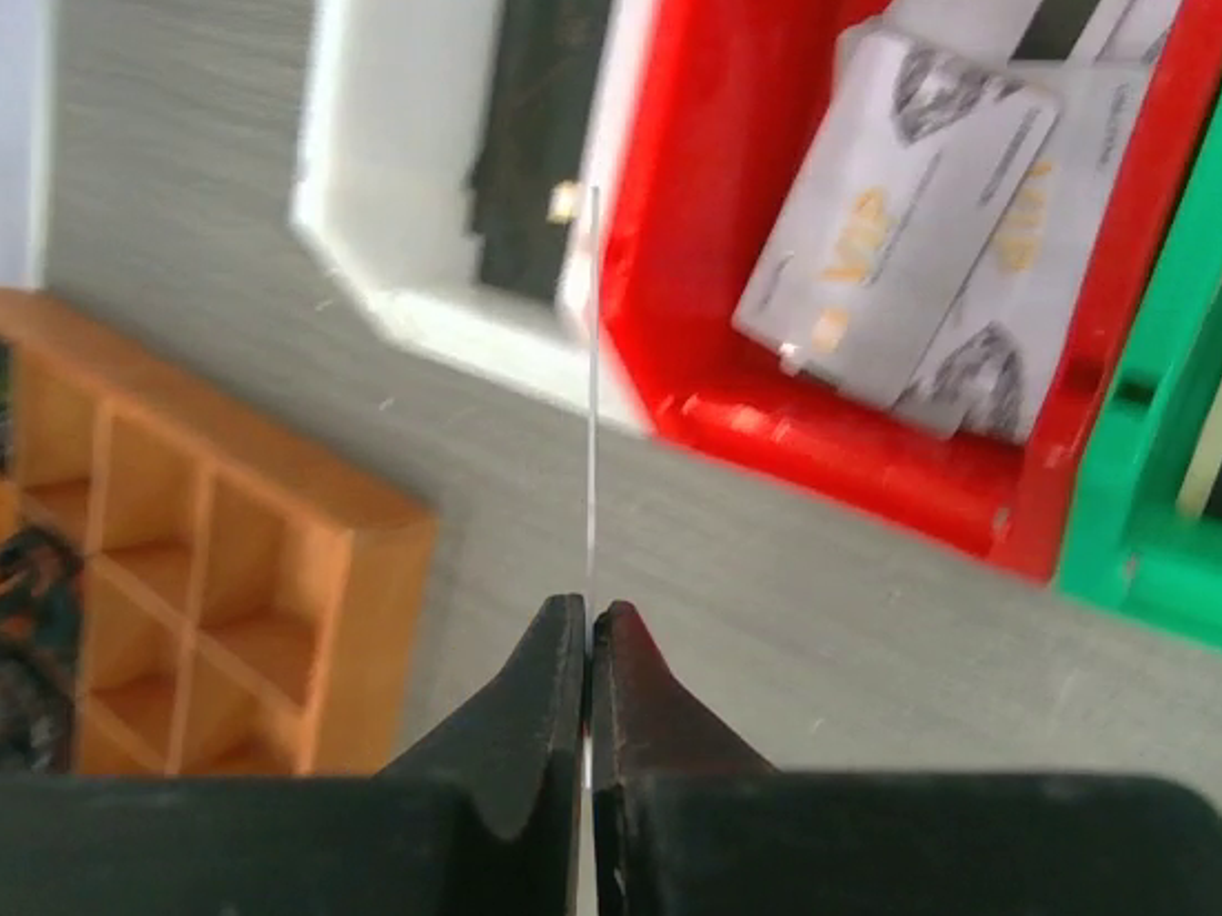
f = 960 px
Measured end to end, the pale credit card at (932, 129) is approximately 8.7 centimetres.
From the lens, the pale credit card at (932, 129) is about 24.5 centimetres away.
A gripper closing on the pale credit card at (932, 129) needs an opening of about 5.4 centimetres.
